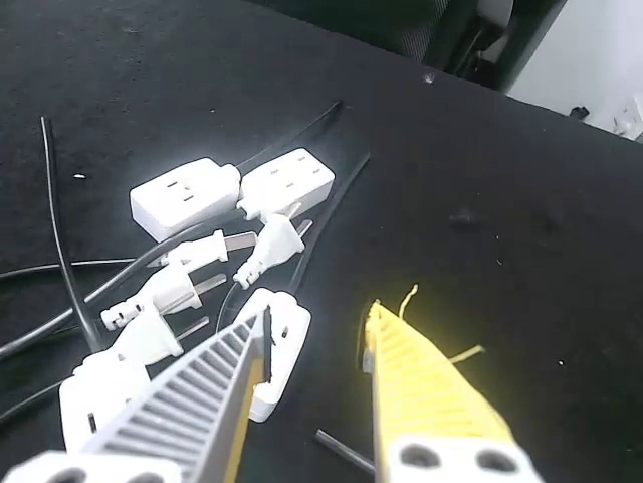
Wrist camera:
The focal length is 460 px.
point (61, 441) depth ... 0.166m
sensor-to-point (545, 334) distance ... 0.246m
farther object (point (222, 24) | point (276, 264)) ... point (222, 24)
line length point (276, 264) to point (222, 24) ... 0.230m
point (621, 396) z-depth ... 0.232m
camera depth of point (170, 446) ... 0.077m
